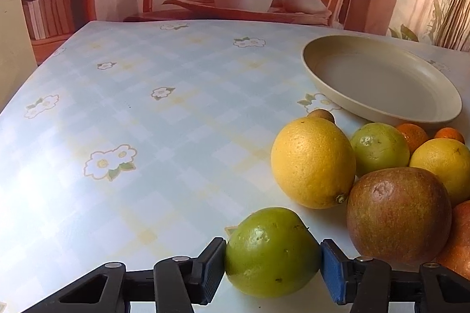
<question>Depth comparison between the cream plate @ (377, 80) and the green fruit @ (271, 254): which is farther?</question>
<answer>It's the cream plate.</answer>
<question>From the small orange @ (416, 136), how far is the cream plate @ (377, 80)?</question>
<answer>I'd say 5.5 inches.</answer>
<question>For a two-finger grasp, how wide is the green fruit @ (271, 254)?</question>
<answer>Somewhere near 1.7 inches.</answer>
